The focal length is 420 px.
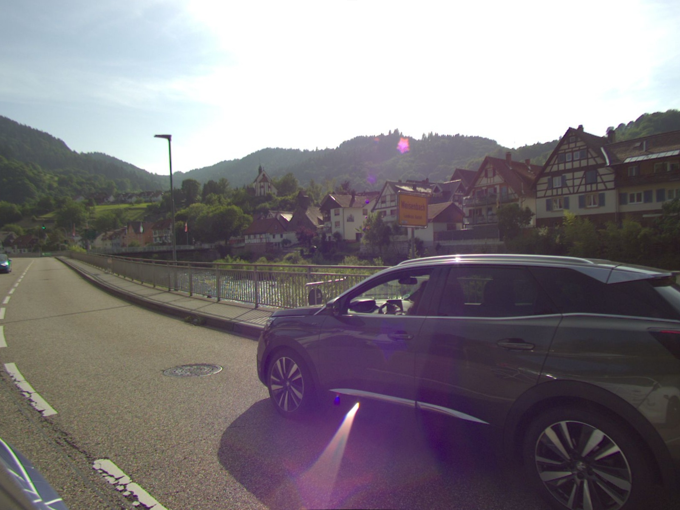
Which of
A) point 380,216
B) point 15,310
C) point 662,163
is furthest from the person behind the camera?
point 380,216

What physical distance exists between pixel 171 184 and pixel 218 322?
9.47 meters

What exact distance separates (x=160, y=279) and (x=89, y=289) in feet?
26.7

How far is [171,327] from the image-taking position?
11087mm

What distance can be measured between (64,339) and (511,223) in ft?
157

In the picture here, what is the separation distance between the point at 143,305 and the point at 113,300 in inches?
176

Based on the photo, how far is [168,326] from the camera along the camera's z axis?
11.1 meters

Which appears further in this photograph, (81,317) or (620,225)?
(620,225)

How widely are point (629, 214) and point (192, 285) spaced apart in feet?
149

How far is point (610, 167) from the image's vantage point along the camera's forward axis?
43.1 m

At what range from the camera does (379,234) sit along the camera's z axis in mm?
71153

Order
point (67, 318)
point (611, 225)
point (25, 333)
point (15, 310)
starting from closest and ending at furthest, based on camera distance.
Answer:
point (25, 333) < point (67, 318) < point (15, 310) < point (611, 225)

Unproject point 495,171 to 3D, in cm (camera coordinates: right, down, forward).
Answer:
(2185, -1133, 5847)

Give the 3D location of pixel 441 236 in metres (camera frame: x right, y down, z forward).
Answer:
(14.78, -2.63, 61.00)

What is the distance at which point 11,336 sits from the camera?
920 centimetres

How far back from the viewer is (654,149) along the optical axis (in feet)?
137

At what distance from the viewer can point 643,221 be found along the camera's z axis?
4229cm

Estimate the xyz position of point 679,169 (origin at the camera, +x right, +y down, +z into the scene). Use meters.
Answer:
(32.73, -7.97, 39.68)

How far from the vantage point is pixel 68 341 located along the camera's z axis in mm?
8808

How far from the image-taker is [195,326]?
36.6 ft

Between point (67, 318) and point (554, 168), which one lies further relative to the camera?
point (554, 168)

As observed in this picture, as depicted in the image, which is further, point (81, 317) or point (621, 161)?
point (621, 161)

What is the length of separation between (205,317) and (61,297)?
38.1 ft
